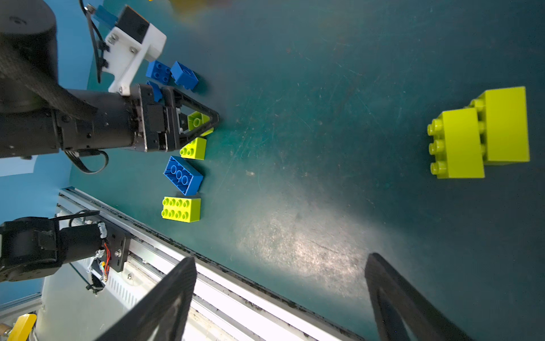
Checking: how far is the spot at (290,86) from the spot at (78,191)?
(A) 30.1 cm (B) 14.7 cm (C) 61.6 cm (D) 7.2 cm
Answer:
(C) 61.6 cm
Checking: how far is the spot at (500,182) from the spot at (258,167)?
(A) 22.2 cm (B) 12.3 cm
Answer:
(A) 22.2 cm
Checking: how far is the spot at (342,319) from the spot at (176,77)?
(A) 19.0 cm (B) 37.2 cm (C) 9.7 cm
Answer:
(B) 37.2 cm
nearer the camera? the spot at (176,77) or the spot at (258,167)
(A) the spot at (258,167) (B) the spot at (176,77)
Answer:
(A) the spot at (258,167)
